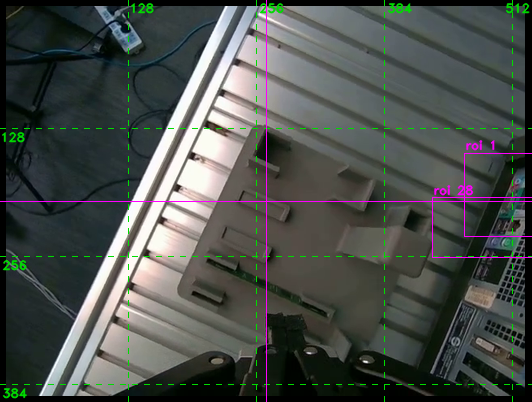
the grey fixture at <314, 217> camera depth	0.354 m.
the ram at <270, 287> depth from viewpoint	0.340 m.
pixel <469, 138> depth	0.370 m.
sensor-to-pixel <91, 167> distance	1.185 m.
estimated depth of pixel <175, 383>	0.092 m.
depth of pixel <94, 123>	1.191 m.
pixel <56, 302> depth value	1.164 m.
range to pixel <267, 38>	0.372 m.
